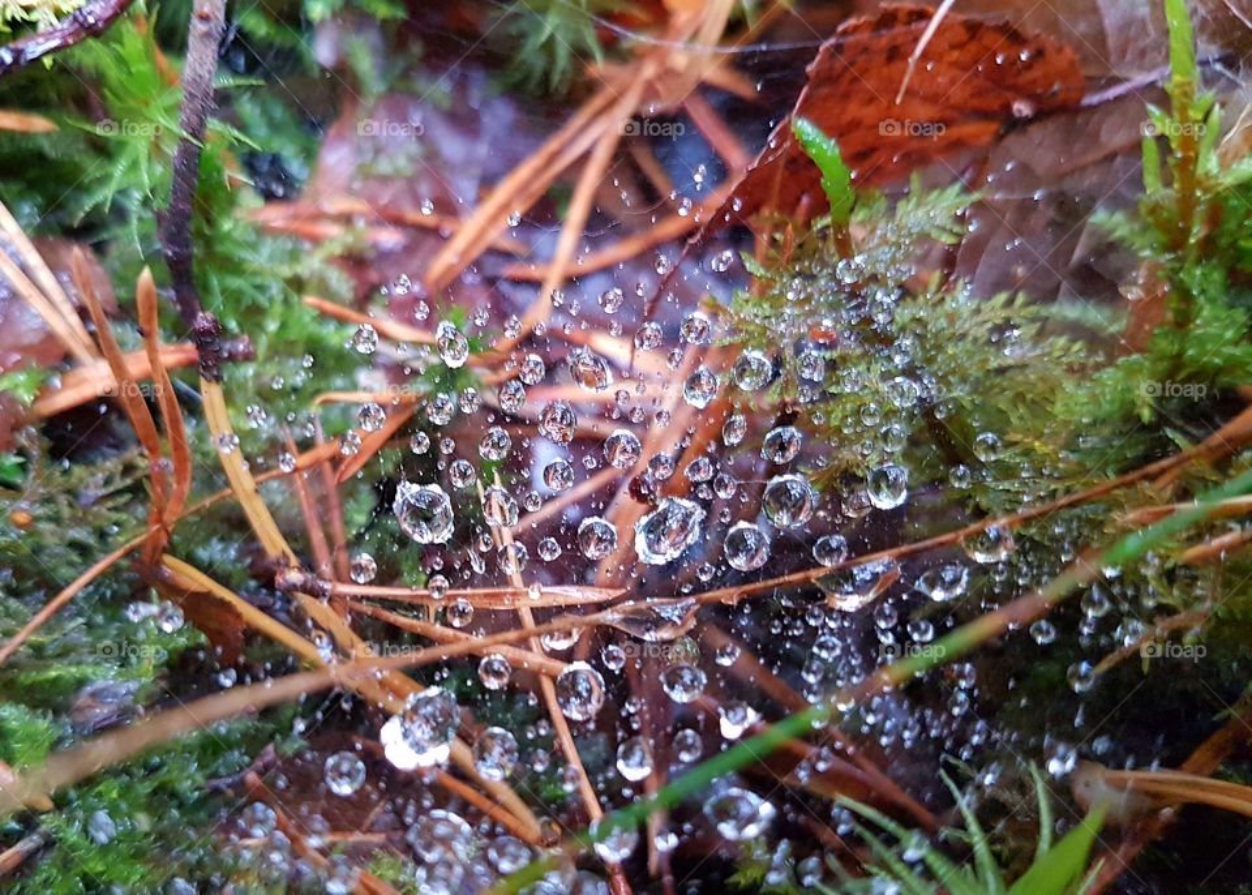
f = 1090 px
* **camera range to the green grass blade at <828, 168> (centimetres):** 7.9
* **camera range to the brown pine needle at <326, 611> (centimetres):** 7.8
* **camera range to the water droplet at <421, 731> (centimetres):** 7.3
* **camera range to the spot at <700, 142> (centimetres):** 9.6
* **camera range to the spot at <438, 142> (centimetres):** 9.4
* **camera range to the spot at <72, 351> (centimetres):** 8.2
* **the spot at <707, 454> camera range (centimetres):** 8.3
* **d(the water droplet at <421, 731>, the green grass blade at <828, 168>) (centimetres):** 4.9
